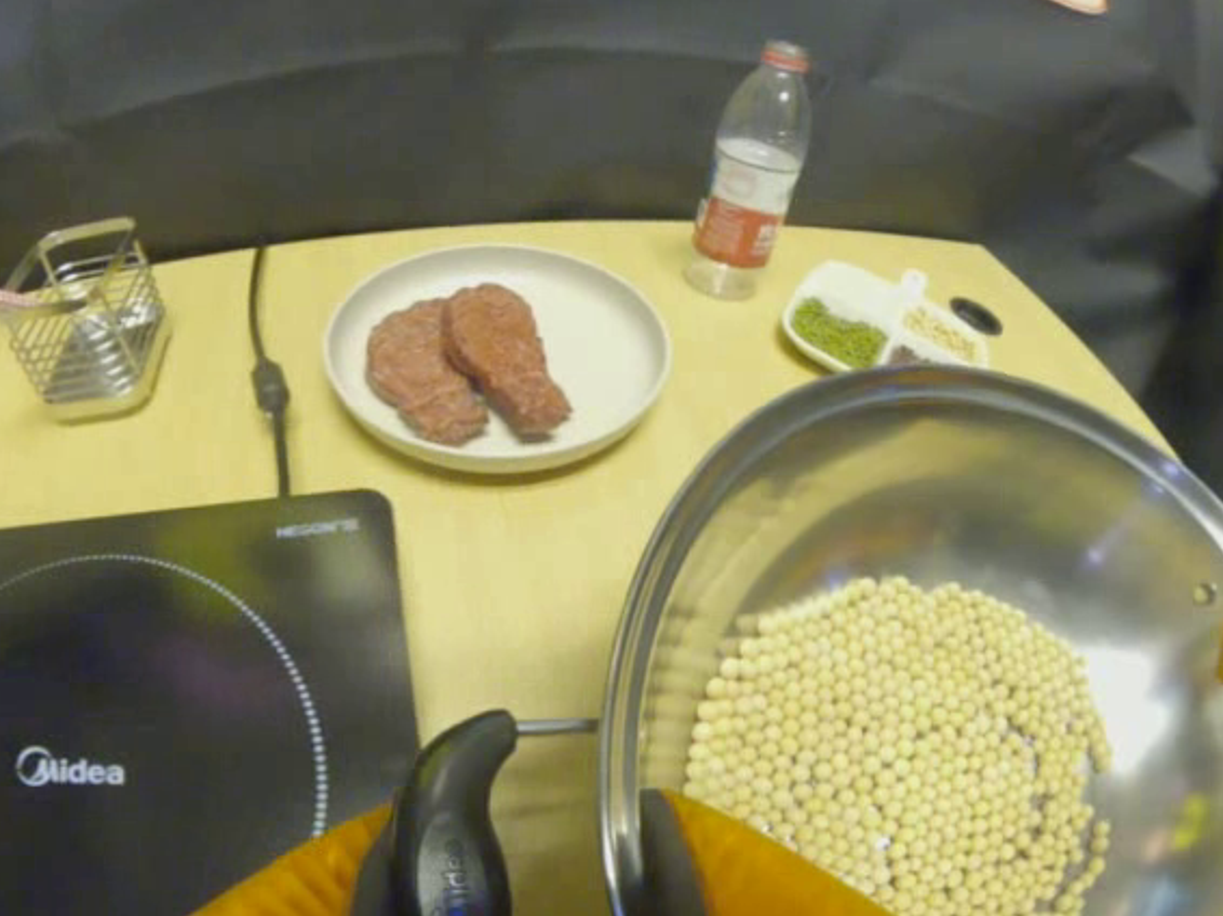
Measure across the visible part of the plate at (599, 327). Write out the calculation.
True size ≈ 21.5 cm
Edges: (325, 359), (670, 359)
Apparent size = 670 - 325 = 345 px
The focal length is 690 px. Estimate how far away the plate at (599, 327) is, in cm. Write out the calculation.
Depth = focal length × true size / apparent size = 690 × 21.5 / 345 = 43.0 cm
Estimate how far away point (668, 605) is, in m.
0.153
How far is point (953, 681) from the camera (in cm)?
19.3
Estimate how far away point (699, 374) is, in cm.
43.9
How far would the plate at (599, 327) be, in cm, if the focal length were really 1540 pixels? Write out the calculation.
Depth = focal length × true size / apparent size = 1540 × 21.5 / 345 = 96.0 cm
